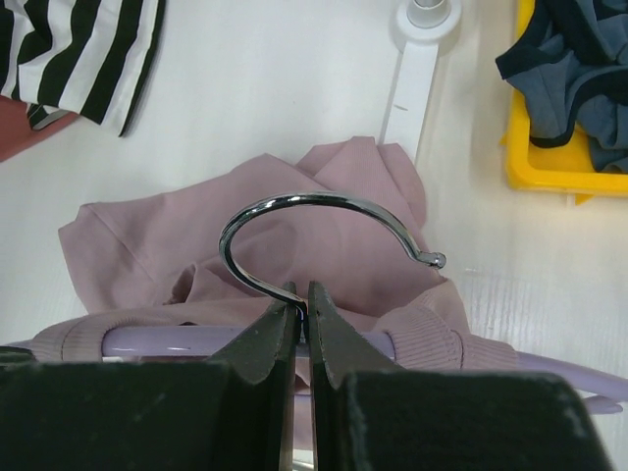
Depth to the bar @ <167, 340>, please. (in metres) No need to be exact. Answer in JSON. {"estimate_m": 0.15}
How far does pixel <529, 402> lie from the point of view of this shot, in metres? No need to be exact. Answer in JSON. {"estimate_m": 0.03}
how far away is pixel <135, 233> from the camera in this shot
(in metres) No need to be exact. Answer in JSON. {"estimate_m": 0.36}
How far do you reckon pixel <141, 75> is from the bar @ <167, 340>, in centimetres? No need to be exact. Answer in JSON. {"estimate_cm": 34}
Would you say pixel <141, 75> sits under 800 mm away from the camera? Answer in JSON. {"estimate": true}
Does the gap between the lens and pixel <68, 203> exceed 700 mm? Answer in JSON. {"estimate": false}
